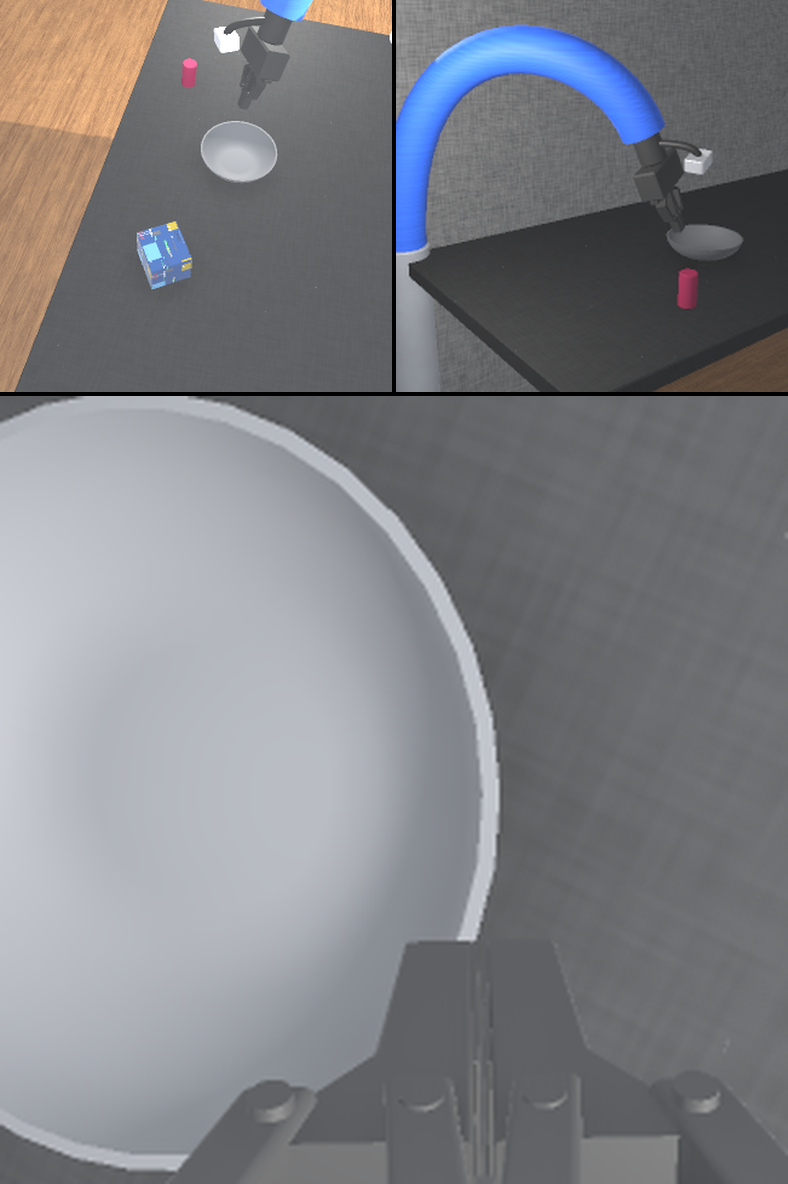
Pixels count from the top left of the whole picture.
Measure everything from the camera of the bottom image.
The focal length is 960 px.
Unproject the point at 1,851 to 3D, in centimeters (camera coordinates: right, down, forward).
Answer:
(-8.8, 1.4, 22.6)

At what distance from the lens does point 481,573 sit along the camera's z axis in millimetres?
196

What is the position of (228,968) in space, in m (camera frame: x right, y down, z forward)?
(-0.036, 0.039, 0.216)

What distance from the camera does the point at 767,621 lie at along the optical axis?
0.179m

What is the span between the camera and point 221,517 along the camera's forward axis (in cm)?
19.8

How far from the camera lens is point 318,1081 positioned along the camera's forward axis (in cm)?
18.7

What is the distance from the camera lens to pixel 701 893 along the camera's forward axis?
188 millimetres

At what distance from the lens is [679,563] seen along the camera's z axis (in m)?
0.184

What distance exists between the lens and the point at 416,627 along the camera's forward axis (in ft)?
0.593

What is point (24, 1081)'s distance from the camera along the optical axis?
20.5cm

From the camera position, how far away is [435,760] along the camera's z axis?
0.188 meters
